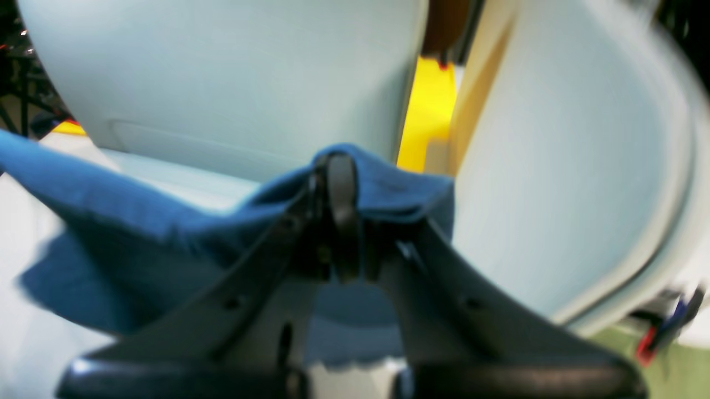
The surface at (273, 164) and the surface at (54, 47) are 45.2 cm apart.
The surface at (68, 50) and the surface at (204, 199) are 36.1 cm apart.
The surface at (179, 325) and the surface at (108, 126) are 83.1 cm apart.
